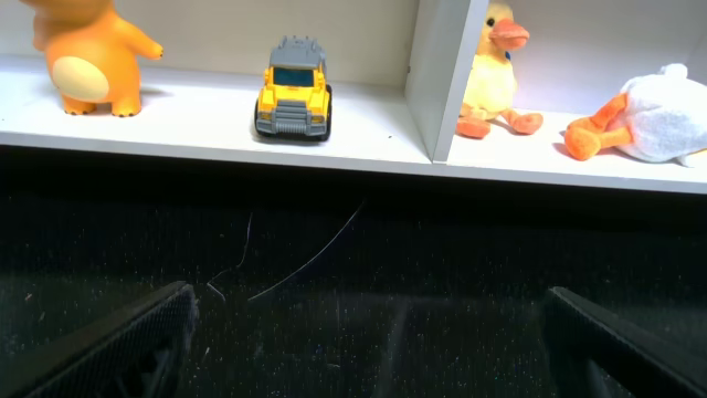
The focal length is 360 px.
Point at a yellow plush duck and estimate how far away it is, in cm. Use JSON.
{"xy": [497, 71], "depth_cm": 33.9}
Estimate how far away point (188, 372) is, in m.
0.23
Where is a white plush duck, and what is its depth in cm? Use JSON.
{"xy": [652, 115], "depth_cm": 30.9}
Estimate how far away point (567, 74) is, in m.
0.40
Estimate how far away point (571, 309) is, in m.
0.09
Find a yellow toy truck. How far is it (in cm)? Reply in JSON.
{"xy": [295, 91], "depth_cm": 28.7}
